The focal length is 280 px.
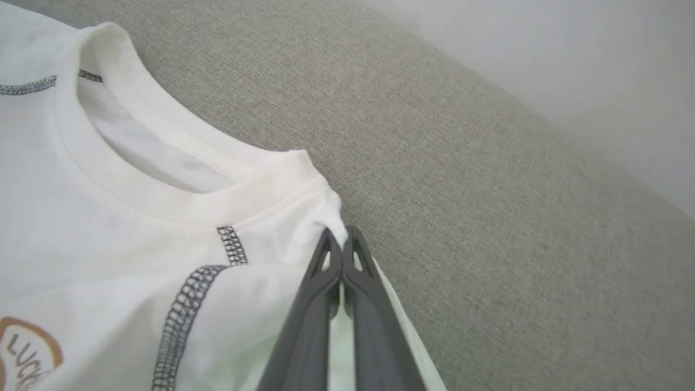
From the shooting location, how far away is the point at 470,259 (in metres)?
0.15

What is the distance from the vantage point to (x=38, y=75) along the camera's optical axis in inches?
5.26

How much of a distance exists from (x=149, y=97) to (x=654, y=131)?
438 mm

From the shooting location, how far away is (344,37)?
0.21 m

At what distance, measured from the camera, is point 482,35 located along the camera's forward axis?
12.28 inches

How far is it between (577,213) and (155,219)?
24.7 centimetres

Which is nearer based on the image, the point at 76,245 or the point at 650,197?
the point at 76,245

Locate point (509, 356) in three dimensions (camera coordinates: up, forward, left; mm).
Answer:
(-79, 138, -80)

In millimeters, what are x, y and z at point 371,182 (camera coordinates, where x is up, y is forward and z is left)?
(7, 160, -13)

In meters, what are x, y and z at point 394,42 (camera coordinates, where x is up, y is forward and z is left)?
(0.123, 0.227, -0.038)

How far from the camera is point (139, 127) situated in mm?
139

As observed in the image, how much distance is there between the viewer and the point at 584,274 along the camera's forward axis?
0.17 metres

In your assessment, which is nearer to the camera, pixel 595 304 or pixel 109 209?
pixel 109 209

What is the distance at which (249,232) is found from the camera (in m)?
0.12

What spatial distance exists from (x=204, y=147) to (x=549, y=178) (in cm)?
22.0

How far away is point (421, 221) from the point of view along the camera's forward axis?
157 millimetres

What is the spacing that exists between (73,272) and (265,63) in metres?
0.15

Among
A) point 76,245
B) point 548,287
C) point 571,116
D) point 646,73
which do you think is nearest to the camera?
point 76,245

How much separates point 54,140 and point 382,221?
162mm

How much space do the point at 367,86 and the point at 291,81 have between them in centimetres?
5.1

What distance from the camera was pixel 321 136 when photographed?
0.17 m

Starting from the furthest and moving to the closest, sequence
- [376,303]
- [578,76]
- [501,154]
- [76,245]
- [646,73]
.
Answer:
[578,76] > [646,73] > [501,154] > [76,245] > [376,303]

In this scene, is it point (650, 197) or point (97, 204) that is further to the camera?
point (650, 197)
